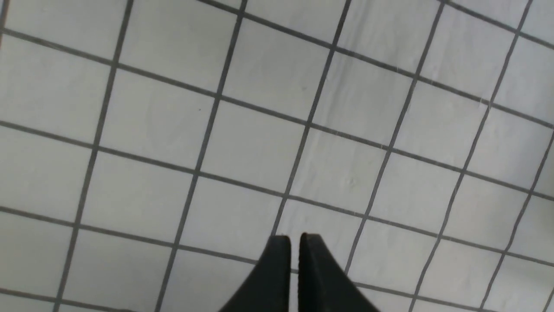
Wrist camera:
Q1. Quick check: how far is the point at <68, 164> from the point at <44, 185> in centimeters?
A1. 1.6 cm

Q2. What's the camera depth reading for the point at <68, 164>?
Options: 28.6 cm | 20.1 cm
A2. 20.1 cm

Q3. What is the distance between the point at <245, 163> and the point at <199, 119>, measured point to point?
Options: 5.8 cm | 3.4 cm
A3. 3.4 cm

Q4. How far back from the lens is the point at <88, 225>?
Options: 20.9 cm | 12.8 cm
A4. 20.9 cm

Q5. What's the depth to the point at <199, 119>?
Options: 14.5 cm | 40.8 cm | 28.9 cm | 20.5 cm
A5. 20.5 cm

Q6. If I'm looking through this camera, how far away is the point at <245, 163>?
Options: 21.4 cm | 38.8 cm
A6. 21.4 cm

